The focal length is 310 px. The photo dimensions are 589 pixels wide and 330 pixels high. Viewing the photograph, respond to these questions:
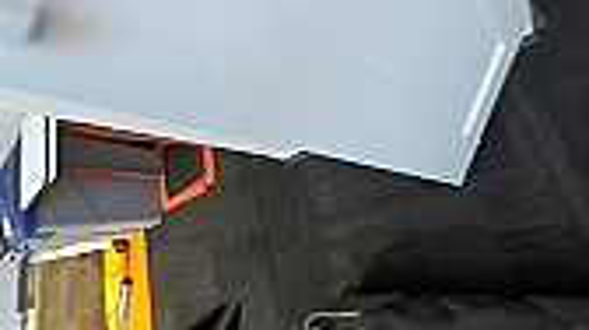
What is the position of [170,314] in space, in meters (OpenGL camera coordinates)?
(-0.613, -0.773, -1.611)

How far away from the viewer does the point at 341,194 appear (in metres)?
1.024

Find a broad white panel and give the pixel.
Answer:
[264,71]

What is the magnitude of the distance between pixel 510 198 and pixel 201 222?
125.0 cm

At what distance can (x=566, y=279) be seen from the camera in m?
0.647

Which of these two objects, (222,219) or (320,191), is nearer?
(320,191)

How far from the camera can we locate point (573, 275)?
640mm

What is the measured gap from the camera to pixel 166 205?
170.5 centimetres

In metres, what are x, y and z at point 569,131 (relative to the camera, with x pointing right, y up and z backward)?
(0.620, 0.079, -0.664)

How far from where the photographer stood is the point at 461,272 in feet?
2.544

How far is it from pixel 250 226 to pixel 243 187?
17.2 centimetres

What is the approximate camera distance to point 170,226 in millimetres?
1698

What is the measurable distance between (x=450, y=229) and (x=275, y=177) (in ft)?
2.142

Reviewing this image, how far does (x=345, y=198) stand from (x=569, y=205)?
550 millimetres

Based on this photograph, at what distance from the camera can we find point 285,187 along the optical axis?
118.8cm

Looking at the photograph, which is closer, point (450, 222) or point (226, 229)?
point (450, 222)

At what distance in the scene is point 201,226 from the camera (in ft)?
4.944
